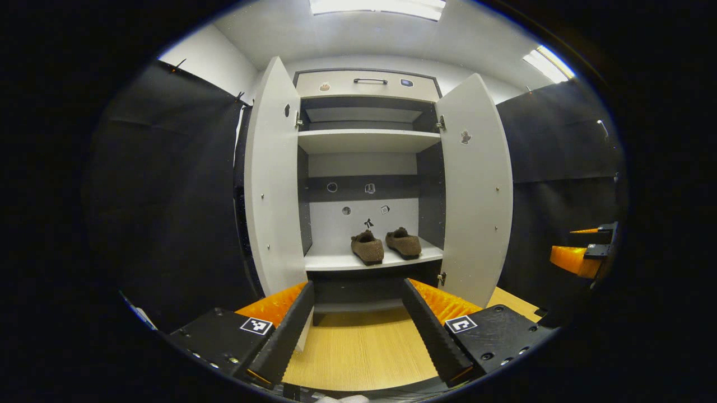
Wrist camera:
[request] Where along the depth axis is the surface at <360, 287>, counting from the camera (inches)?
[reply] Approximately 26.4 in
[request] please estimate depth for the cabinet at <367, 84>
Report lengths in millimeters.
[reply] Approximately 478 mm
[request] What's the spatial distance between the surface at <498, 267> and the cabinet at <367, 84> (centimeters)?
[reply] Approximately 72.9 cm
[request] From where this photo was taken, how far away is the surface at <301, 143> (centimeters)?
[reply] Approximately 55.4 cm
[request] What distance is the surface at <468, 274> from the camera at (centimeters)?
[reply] Approximately 41.9 cm
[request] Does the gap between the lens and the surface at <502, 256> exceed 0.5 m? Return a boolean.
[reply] False
